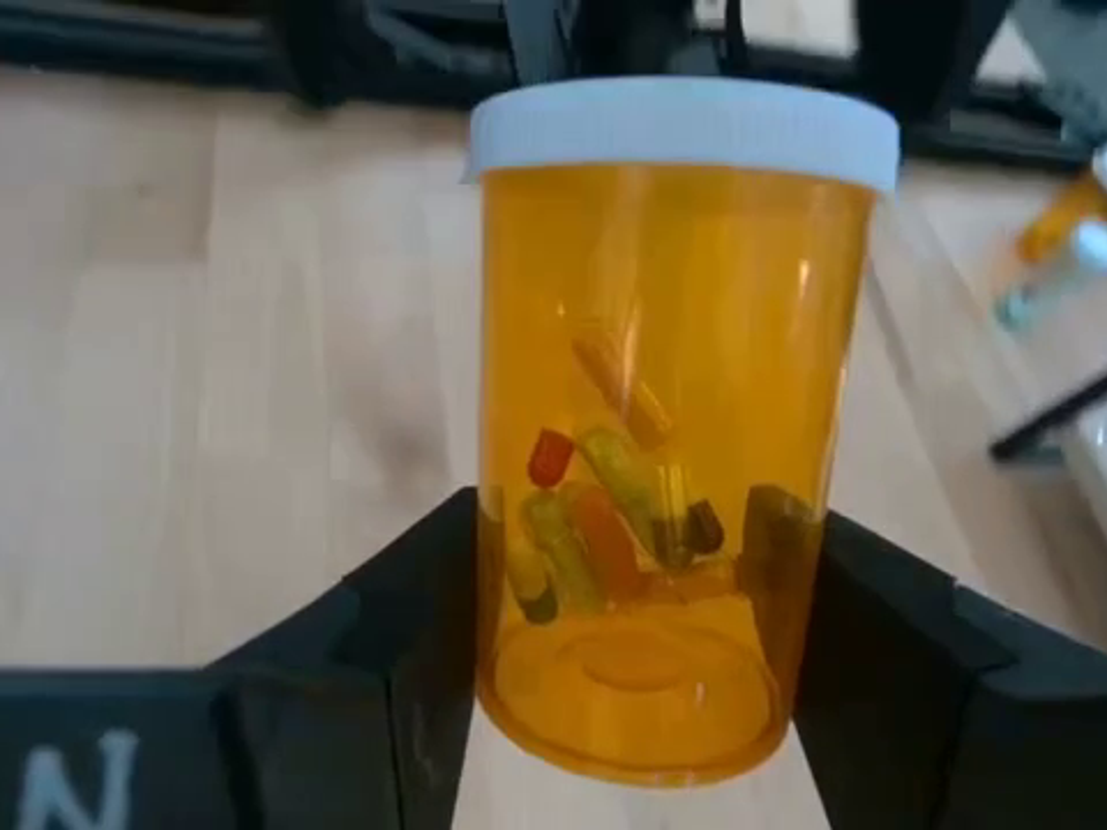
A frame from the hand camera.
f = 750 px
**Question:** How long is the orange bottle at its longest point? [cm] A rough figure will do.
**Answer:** about 7 cm

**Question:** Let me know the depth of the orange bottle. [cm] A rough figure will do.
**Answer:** about 7 cm

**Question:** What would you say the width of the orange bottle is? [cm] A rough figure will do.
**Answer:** about 4 cm

